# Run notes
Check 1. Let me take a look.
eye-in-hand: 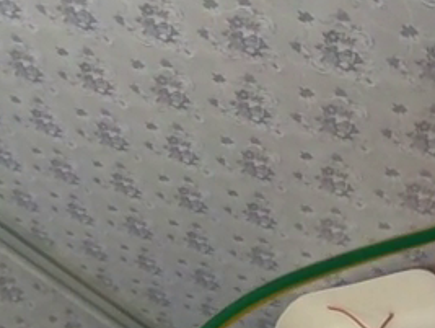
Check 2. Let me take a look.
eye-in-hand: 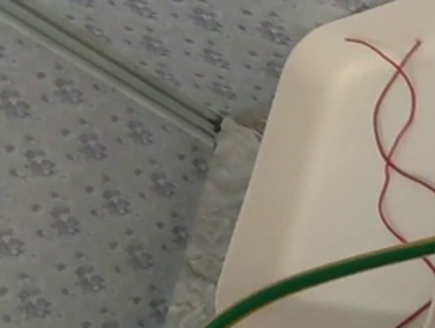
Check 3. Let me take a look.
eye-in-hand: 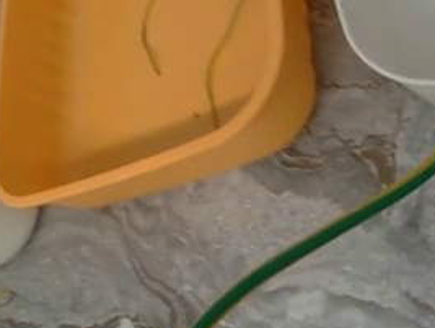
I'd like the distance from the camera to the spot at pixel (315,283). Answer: 355 millimetres
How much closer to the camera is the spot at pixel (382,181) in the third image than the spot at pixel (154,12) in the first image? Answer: 255 millimetres
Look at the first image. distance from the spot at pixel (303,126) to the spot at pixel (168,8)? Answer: 183 millimetres
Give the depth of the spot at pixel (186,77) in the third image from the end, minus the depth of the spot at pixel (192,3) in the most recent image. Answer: 191 millimetres
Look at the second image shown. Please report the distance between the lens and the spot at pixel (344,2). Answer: 700 millimetres
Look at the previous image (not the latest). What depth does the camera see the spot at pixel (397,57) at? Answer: 728 millimetres
